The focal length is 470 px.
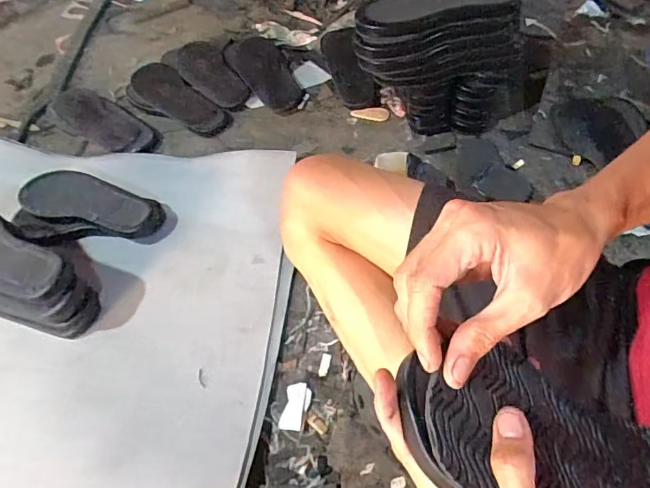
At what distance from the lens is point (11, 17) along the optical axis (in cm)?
125.0

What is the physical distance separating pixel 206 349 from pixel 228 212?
21.9 centimetres

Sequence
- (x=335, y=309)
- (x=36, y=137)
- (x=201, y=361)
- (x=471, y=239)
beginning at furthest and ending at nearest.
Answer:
(x=36, y=137) > (x=201, y=361) > (x=335, y=309) > (x=471, y=239)

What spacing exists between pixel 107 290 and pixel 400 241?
46.7 cm

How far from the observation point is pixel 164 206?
789mm

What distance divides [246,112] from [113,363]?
0.496 meters

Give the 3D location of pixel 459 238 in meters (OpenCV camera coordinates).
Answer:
(0.077, -0.004, 0.259)

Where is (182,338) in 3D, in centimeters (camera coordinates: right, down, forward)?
(-19.5, 12.8, 68.3)

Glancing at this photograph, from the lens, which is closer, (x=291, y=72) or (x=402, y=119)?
(x=402, y=119)

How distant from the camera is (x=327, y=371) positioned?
2.069 ft

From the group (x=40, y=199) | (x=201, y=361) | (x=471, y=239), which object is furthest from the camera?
(x=40, y=199)

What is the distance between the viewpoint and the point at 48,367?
0.682 meters

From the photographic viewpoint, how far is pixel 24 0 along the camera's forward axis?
4.225 feet

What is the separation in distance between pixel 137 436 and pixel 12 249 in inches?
11.52

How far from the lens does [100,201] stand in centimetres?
75.2

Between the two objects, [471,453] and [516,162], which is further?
[516,162]

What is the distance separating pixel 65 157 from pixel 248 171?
356mm

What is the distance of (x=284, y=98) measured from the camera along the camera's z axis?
3.003 ft

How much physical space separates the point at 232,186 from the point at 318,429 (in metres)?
0.400

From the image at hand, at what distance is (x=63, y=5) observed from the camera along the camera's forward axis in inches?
48.57

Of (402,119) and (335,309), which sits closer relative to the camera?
(335,309)

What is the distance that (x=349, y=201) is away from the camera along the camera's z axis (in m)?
0.512

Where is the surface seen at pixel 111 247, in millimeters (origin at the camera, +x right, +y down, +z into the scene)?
(-331, 2, 765)
